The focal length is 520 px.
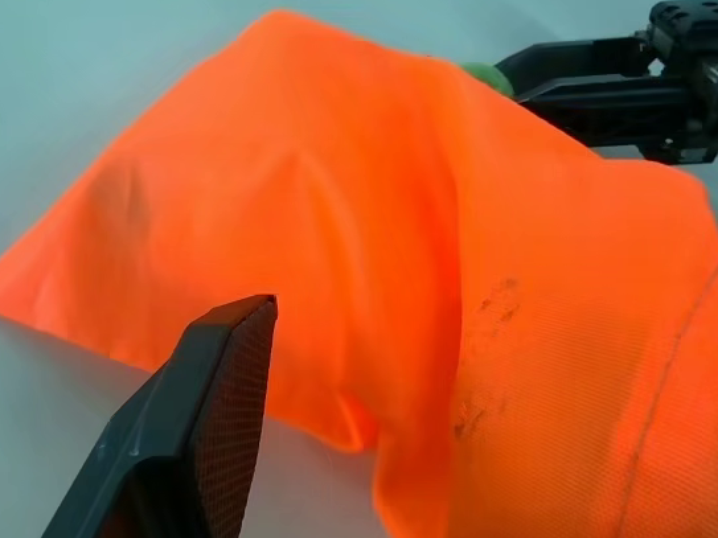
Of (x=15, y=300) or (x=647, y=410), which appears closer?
(x=647, y=410)

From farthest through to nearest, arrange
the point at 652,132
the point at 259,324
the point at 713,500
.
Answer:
the point at 652,132 > the point at 259,324 > the point at 713,500

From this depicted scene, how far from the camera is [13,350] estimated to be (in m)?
0.123

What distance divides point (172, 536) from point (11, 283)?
94mm

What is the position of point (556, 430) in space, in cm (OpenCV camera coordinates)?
(2.7, 2.3, 7.2)

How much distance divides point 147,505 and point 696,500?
0.213ft

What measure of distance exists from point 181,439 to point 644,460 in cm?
5.7

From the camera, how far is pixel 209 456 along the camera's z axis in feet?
0.218

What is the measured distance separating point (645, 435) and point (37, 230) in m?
0.141

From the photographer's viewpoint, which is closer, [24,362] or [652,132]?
[24,362]

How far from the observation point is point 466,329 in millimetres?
92

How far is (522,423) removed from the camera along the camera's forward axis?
75 mm

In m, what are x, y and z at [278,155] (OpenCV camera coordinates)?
(-0.022, -0.031, 0.142)

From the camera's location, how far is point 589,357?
7.6 cm

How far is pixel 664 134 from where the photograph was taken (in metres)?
0.201

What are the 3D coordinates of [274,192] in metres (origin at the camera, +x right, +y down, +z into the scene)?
(-0.022, -0.020, 0.140)

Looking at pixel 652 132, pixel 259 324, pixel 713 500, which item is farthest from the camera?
pixel 652 132

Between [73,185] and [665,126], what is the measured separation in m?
0.207

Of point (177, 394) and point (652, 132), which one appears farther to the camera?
point (652, 132)

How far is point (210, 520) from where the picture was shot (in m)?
0.067

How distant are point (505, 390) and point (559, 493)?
0.017m

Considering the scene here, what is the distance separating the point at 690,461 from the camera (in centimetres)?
6.2

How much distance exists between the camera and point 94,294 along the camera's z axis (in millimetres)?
128
